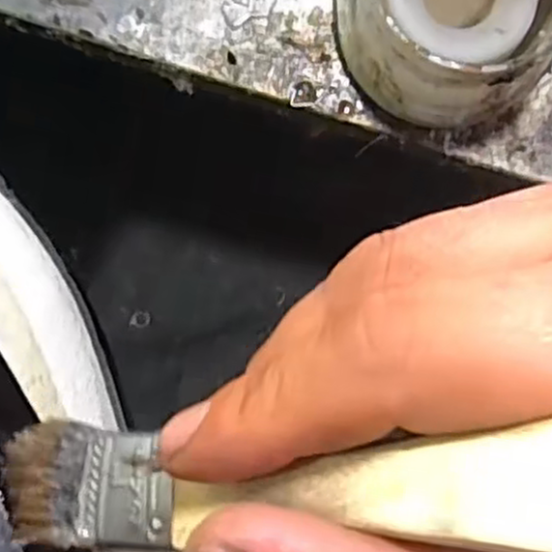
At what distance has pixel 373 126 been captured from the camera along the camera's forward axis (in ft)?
1.12

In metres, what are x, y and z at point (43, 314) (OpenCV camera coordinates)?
(-0.059, 0.010, 0.196)

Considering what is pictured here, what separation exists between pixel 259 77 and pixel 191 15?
0.04 m

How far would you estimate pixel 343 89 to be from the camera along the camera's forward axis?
34.4cm

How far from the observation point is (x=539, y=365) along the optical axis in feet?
0.30

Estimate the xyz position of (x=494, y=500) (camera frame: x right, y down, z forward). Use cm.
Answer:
(3.0, 3.1, 9.6)

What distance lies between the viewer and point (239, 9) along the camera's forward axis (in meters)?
0.34

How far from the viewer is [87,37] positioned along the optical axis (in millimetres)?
344

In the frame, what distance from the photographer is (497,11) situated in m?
0.30

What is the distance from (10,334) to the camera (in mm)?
176

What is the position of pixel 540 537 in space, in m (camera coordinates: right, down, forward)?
(0.035, 0.034, 0.091)

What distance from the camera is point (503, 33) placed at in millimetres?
296

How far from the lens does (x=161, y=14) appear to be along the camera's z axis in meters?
0.34
